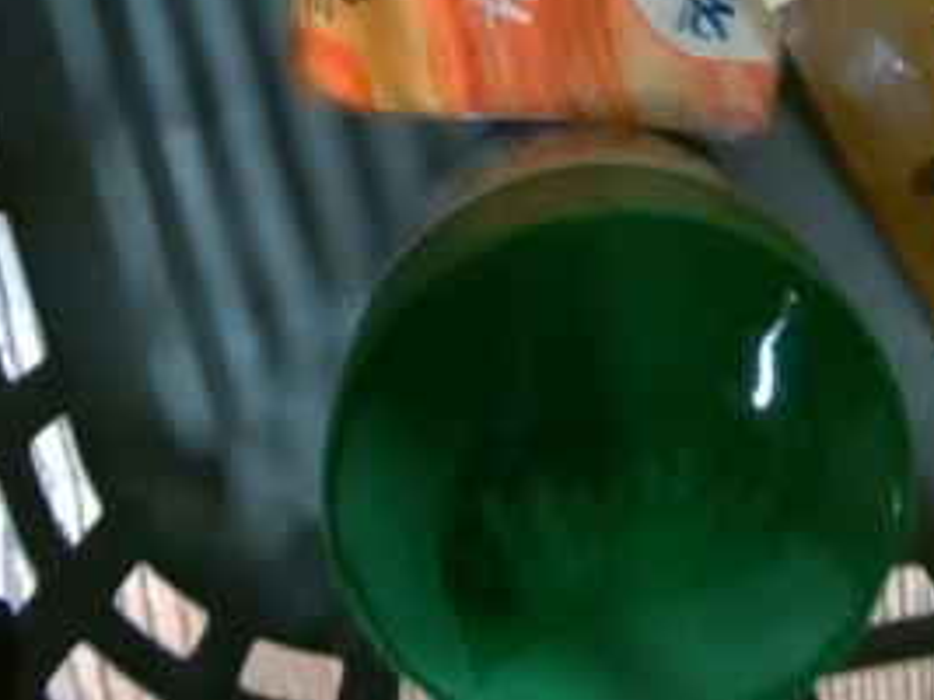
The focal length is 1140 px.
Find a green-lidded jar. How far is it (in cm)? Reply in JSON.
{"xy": [620, 484], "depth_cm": 12.6}
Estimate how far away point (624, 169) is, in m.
0.13
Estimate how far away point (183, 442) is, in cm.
20.8
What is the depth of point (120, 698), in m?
0.17
